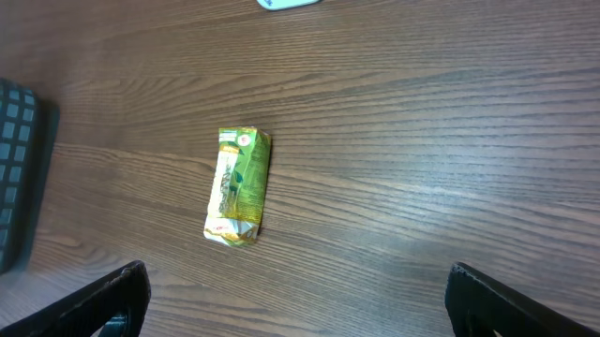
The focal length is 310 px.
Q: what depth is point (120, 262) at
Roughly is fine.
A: Roughly 46 centimeters.
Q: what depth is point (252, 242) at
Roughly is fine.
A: Roughly 37 centimeters.
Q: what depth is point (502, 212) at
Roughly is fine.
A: Roughly 27 centimeters.
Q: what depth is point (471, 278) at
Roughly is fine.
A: Roughly 8 centimeters.
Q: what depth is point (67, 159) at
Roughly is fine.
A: Roughly 56 centimeters.
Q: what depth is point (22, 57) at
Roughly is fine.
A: Roughly 69 centimeters.
